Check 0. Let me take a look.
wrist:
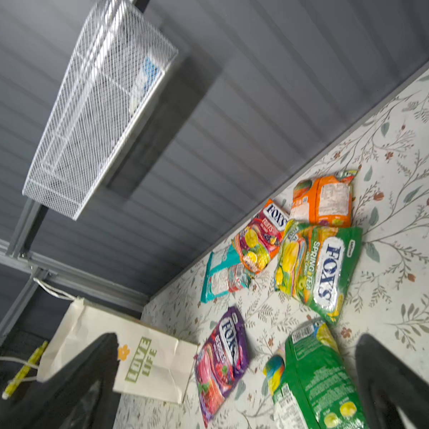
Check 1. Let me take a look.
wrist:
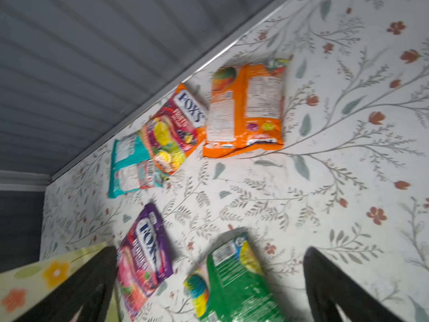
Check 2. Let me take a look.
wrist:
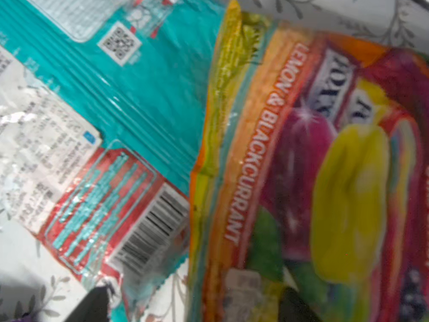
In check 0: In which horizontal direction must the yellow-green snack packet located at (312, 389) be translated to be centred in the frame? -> Left
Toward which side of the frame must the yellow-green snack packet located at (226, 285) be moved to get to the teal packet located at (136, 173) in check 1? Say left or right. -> Left
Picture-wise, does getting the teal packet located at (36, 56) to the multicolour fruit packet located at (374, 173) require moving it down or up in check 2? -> Down
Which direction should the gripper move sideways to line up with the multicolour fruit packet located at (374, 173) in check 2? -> Right
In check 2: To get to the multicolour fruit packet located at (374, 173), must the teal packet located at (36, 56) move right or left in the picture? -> Right
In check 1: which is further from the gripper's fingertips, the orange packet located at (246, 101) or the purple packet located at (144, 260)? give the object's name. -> The purple packet
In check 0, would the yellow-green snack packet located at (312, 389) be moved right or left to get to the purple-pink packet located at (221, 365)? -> Left
